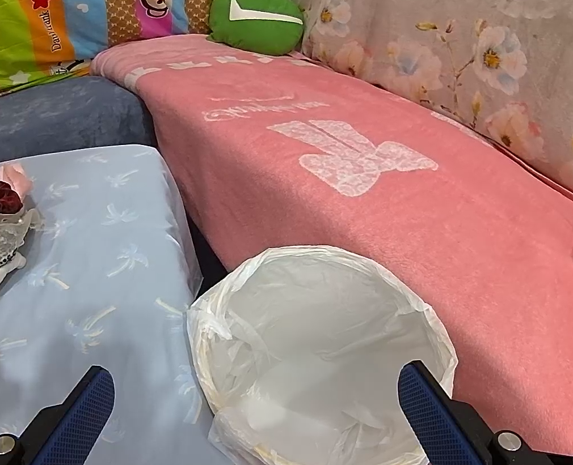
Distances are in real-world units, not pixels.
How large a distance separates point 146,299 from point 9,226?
6.72 inches

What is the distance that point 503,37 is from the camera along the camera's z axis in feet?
2.175

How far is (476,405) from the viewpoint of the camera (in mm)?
307

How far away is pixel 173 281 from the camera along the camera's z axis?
0.337m

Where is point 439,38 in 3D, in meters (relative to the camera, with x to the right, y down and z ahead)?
(0.432, -0.549, 0.805)

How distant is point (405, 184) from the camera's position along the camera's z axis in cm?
51.0

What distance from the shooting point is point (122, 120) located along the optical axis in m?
0.759

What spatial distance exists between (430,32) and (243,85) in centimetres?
55.8

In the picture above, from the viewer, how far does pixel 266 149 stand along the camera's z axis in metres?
0.506

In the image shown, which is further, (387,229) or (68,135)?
(68,135)

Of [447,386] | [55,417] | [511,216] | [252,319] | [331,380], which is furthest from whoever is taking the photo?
[511,216]

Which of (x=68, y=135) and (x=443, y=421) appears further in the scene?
(x=68, y=135)

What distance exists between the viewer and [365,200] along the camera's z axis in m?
0.444

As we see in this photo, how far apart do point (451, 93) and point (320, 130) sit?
0.534 m

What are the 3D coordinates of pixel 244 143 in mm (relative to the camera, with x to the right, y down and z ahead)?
(-61, -136, 522)

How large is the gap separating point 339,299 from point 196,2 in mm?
1195

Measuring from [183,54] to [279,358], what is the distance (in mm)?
923

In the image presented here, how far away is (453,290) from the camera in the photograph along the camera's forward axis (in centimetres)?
34.8

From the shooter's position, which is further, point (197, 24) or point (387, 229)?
point (197, 24)

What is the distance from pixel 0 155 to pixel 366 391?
2.710 ft

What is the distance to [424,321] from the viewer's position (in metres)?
0.339

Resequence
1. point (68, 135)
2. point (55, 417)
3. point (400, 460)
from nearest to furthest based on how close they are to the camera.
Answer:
point (55, 417), point (400, 460), point (68, 135)

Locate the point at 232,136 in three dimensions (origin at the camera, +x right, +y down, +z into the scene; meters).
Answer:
(-0.082, -0.153, 0.537)
